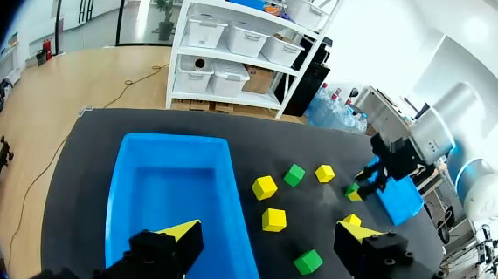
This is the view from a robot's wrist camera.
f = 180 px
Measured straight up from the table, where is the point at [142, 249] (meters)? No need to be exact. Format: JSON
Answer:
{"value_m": 0.18}
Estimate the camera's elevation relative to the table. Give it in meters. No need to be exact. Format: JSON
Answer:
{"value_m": 0.27}
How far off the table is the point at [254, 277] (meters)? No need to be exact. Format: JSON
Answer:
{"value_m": 0.07}
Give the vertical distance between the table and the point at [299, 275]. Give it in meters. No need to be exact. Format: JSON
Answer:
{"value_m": 0.00}
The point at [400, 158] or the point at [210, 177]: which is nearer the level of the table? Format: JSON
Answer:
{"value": "point at [210, 177]"}
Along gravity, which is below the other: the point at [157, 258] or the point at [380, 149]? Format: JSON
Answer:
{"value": "point at [380, 149]"}
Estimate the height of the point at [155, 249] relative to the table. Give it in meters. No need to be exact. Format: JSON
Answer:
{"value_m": 0.19}
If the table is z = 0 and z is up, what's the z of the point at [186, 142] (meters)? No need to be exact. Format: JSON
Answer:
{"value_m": 0.07}
